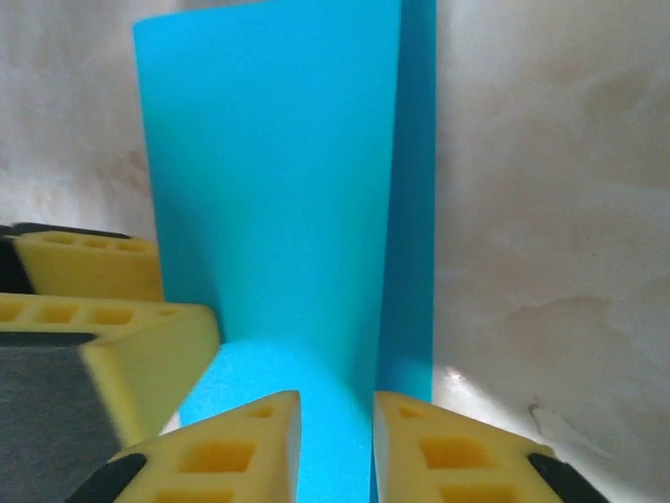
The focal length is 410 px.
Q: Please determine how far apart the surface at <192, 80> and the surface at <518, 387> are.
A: 11.2 cm
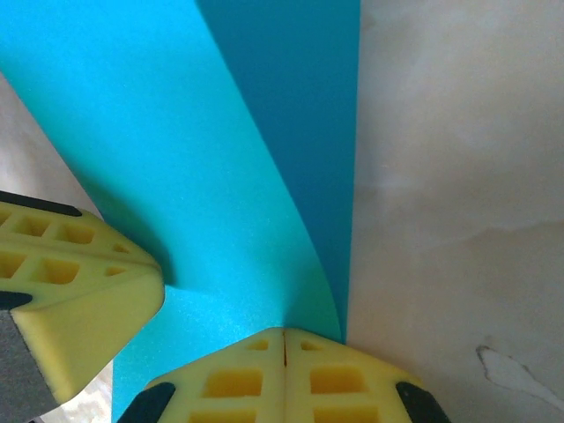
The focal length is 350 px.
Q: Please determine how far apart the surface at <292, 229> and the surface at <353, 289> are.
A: 2.0 cm
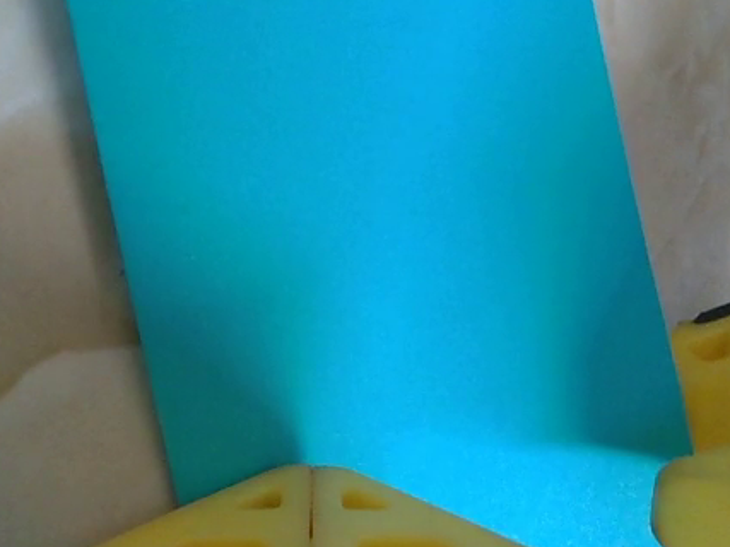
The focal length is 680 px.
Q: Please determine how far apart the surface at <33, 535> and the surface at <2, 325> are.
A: 2.4 cm
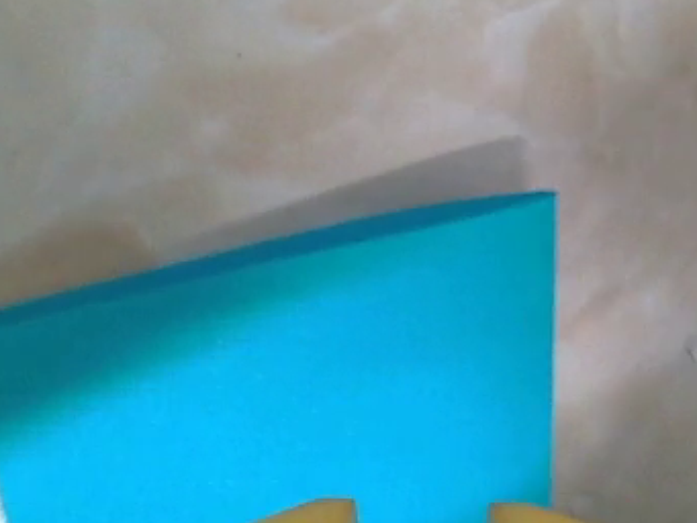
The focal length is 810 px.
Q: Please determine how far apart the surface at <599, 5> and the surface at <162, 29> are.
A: 9.1 cm
